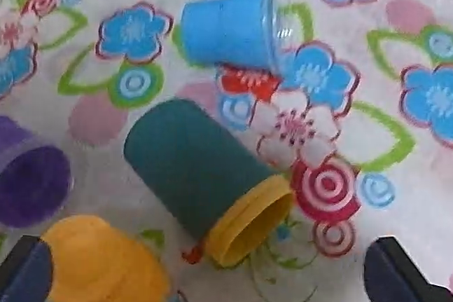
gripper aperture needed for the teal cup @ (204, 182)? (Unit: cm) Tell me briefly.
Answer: It's about 6.3 centimetres across.
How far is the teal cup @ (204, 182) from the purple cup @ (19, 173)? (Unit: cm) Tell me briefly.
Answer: Just about 13.4 centimetres.
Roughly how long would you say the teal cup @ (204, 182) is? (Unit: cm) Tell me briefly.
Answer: close to 11.8 centimetres
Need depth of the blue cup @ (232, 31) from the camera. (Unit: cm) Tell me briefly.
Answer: Approximately 32.2 centimetres.
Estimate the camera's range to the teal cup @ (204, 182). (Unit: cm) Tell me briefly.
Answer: Estimated at 25.6 centimetres.
